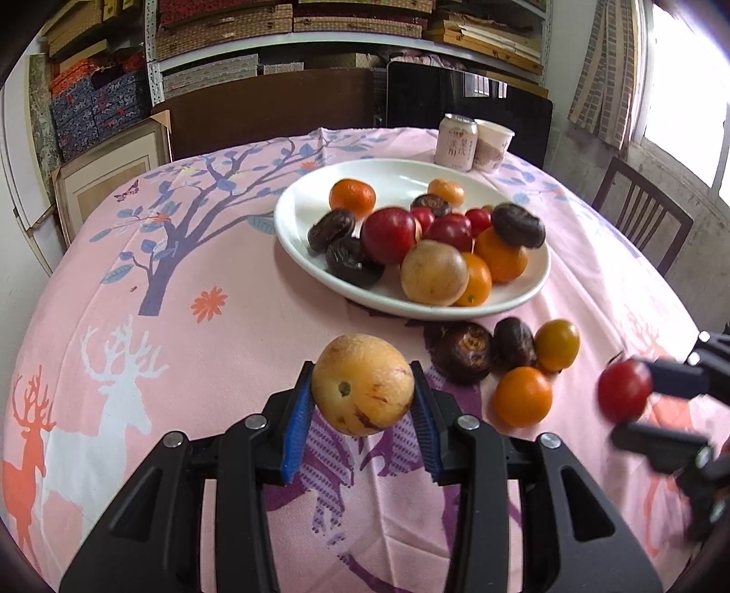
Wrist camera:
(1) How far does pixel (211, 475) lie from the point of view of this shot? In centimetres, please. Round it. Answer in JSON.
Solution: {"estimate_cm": 6}
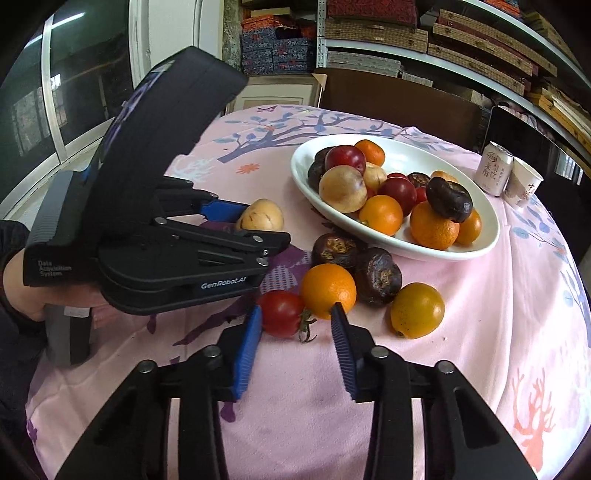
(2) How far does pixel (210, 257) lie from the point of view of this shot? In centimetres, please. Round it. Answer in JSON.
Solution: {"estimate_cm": 10}
